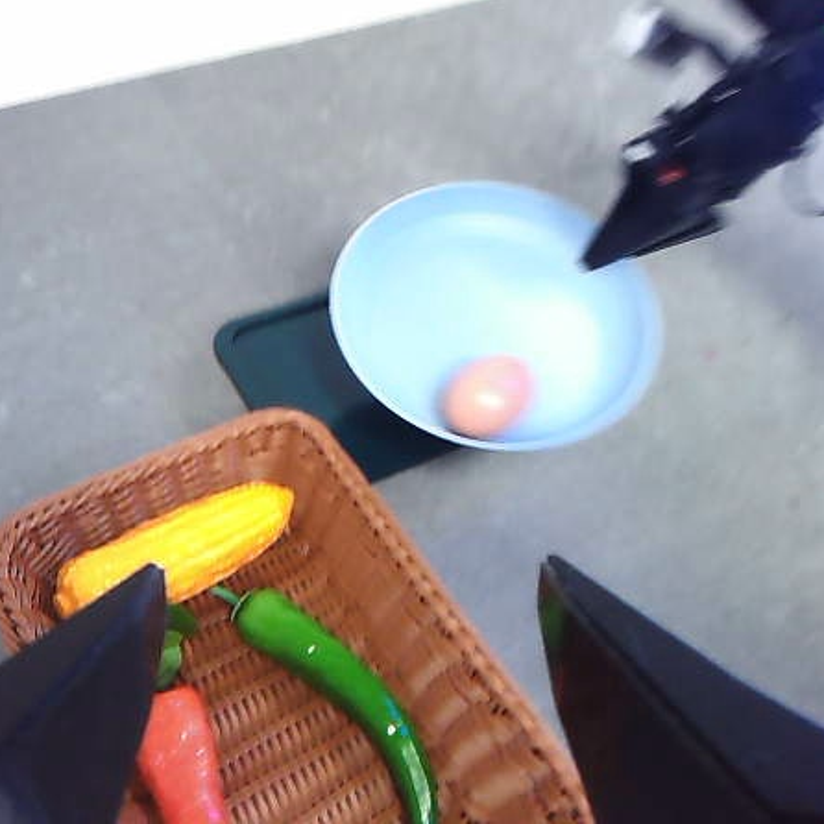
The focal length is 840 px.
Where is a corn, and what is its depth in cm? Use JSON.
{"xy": [217, 533], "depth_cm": 45.4}
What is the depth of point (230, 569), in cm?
46.5
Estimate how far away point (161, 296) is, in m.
0.64
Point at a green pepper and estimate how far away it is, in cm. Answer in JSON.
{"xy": [278, 629], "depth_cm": 43.4}
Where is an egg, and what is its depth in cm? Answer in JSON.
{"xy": [492, 390], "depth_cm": 54.2}
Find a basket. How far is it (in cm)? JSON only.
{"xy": [298, 763], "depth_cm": 42.5}
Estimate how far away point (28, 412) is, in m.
0.56
